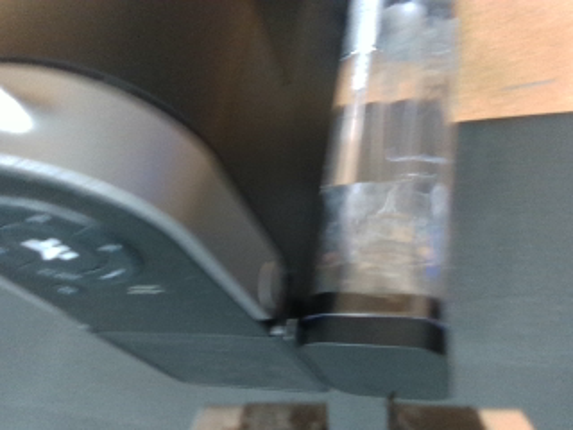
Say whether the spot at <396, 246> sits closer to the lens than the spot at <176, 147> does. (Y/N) N
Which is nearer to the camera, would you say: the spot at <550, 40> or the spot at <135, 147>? the spot at <135, 147>
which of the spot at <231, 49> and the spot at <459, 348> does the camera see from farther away the spot at <459, 348>
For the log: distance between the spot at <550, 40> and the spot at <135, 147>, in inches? 16.6 inches
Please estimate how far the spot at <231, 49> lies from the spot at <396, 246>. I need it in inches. 5.7 inches
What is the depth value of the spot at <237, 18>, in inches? 8.9 inches
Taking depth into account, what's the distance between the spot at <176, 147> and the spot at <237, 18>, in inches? 2.8 inches
